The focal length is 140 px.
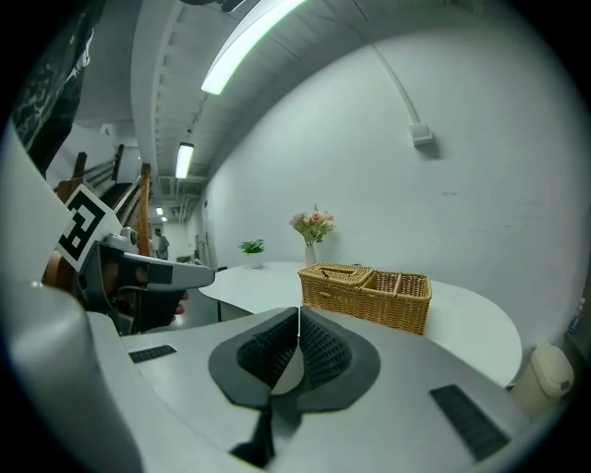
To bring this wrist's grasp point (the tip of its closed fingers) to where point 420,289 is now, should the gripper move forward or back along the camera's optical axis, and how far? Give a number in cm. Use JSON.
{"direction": "forward", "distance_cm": 17.1}

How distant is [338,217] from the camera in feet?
2.55

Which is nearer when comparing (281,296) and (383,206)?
(281,296)

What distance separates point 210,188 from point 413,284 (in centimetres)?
348.4

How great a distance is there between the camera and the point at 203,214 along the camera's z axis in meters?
3.28

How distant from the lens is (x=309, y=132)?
2.779 ft

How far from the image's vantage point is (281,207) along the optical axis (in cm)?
109.0

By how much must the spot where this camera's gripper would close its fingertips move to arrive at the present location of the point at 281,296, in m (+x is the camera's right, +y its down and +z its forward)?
(-0.056, 0.150, 0.360)

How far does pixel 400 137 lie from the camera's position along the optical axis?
503 millimetres

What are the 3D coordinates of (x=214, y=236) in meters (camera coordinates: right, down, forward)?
(-1.668, -0.018, 2.524)

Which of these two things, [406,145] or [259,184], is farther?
[259,184]

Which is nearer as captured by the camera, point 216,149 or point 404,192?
point 404,192

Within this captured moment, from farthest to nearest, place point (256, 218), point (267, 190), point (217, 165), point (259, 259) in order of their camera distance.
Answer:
point (217, 165) > point (256, 218) > point (267, 190) > point (259, 259)

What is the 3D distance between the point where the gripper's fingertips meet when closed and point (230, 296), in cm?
47.9

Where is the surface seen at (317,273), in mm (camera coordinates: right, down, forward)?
(48, 97, 367)

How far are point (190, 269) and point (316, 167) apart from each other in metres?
0.89

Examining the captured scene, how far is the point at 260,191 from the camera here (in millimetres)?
1278

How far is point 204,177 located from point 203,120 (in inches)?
69.14

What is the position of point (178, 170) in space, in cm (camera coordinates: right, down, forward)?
(-230.9, -129.3, 204.1)

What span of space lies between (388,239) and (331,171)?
495mm

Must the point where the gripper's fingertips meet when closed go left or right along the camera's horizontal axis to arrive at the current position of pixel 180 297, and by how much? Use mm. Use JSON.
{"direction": "left", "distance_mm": 143}

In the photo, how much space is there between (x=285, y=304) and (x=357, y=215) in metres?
0.56

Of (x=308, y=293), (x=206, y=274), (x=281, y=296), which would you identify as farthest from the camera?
(x=281, y=296)

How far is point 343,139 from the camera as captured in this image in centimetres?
69.7

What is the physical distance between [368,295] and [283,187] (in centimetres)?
99.4

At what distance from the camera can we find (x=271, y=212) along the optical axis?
3.890ft

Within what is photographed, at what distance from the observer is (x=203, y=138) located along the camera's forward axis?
1.88 m
